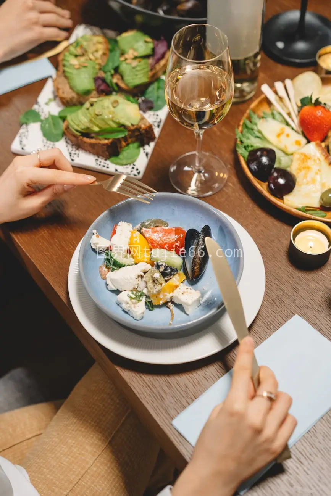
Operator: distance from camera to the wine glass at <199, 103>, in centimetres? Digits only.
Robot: 82.6
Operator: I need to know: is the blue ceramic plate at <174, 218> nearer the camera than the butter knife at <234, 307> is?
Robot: no
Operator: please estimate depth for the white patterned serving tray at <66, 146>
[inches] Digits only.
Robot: 38.5
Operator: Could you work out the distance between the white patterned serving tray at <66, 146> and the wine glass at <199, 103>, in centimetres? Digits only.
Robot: 24.2
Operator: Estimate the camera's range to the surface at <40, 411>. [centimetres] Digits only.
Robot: 91.7
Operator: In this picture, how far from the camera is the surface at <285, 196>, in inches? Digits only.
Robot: 34.3
